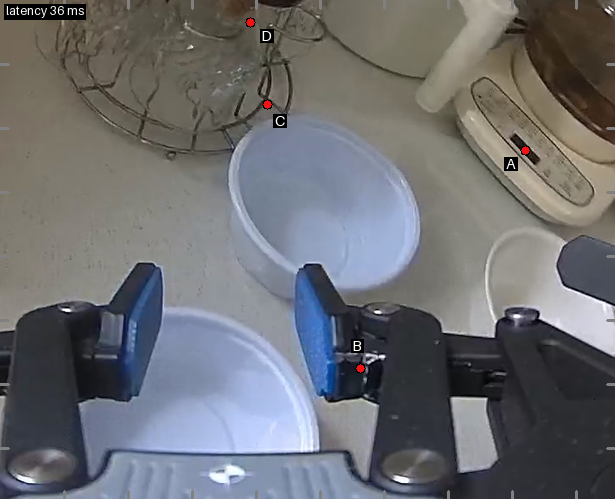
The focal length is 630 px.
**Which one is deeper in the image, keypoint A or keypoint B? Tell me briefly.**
That would be keypoint A.

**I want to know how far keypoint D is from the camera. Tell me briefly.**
Its depth is about 13.1 inches.

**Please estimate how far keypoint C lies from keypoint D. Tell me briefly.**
Roughly 4.5 inches.

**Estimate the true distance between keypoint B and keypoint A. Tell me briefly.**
Roughly 16.9 inches in a straight line.

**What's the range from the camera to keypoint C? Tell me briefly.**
Looks like 17.5 inches.

